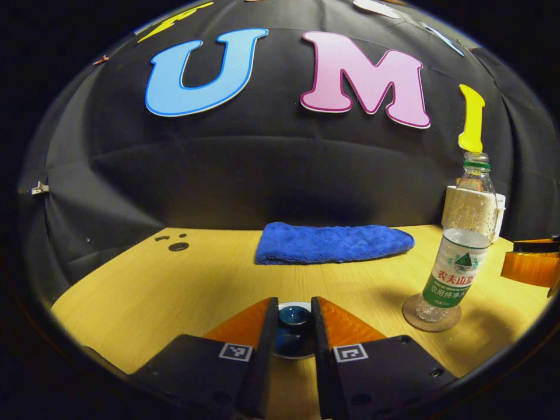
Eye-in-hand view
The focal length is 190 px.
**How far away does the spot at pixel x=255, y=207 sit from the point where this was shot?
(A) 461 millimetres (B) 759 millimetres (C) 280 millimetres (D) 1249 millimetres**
A

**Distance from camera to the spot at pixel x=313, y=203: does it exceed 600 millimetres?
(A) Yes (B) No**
B

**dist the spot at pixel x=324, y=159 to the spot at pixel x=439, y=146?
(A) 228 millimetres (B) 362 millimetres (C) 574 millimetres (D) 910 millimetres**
B

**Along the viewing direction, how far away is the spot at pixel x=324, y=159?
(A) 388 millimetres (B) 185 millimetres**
A

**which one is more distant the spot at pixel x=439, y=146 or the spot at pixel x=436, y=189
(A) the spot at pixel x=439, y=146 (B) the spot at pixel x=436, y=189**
B

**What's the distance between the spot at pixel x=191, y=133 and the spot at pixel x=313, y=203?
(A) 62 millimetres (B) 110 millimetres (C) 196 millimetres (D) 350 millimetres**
D

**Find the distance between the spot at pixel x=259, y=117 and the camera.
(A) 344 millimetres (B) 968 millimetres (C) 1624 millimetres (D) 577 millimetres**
A

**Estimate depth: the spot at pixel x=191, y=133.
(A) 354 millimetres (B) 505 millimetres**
A

